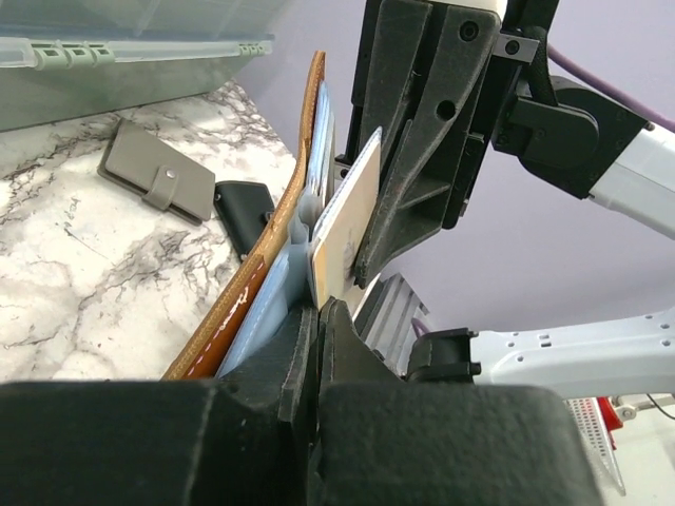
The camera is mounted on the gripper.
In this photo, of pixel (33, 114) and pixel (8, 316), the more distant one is pixel (33, 114).
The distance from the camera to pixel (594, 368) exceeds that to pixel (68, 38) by 0.092 metres.
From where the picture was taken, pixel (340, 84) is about 0.628 metres away.
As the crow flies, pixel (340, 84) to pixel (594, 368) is 0.504 metres.
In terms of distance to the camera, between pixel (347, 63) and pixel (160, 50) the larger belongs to pixel (347, 63).
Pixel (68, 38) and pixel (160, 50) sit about 0.084 metres from each other.
